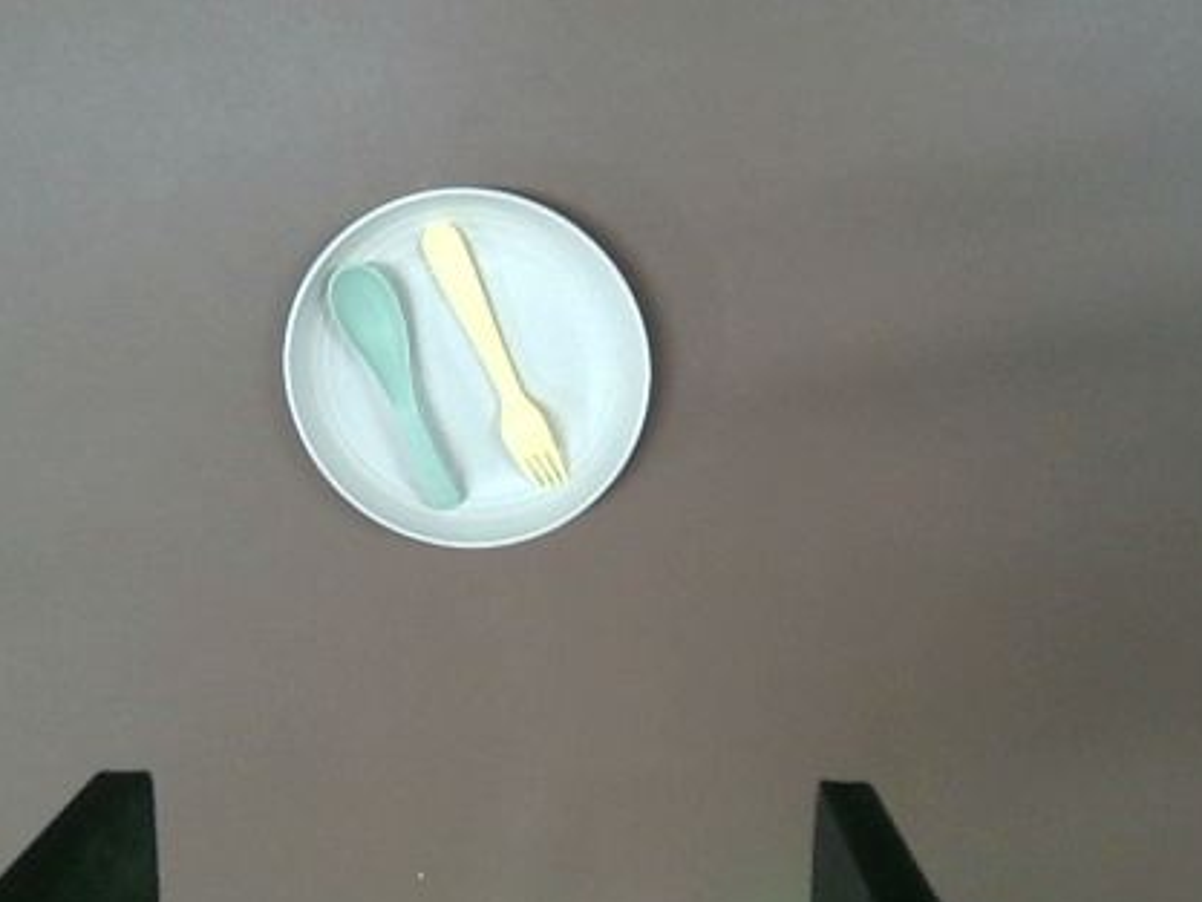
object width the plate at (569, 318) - 7.9 in
